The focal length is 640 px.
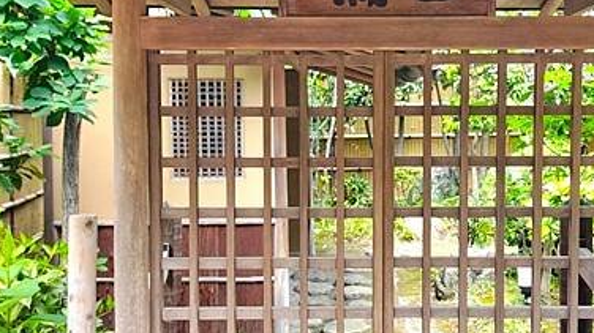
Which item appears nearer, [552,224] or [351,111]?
[351,111]

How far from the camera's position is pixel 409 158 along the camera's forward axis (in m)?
2.95

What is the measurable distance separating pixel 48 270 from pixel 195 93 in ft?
6.90

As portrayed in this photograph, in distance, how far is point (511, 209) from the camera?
2.91 meters

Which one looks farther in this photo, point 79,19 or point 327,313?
point 79,19

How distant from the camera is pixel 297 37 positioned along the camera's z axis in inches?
109

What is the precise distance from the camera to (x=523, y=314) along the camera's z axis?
9.49 feet

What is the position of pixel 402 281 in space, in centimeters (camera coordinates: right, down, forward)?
(156, 171, 946)

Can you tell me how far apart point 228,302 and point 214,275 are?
11.0 ft

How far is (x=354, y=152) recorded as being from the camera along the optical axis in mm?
11048

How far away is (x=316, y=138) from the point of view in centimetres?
988

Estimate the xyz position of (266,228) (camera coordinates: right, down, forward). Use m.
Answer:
(-0.14, 0.28, 2.94)

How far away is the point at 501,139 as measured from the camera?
2.85 m

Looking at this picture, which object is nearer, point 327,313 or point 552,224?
point 327,313

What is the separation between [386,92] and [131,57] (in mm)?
1114

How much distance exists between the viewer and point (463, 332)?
2.91 meters

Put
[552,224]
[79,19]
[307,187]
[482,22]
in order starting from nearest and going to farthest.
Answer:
[482,22] → [307,187] → [79,19] → [552,224]

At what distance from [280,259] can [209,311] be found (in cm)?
41

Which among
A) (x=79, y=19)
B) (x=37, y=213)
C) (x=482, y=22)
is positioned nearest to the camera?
(x=482, y=22)

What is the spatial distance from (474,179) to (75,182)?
235 inches

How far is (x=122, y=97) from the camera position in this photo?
2.80 m

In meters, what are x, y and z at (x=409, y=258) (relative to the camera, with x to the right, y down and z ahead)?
(0.53, 0.43, 2.98)

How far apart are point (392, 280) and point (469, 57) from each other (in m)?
1.06
